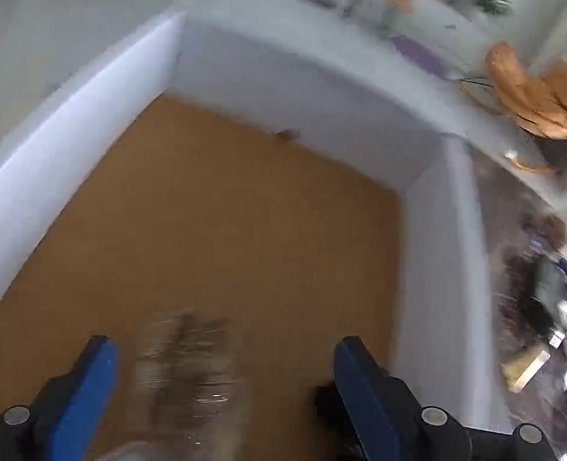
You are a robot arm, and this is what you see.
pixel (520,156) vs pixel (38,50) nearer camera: pixel (38,50)
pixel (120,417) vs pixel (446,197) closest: pixel (120,417)
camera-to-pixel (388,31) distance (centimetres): 263
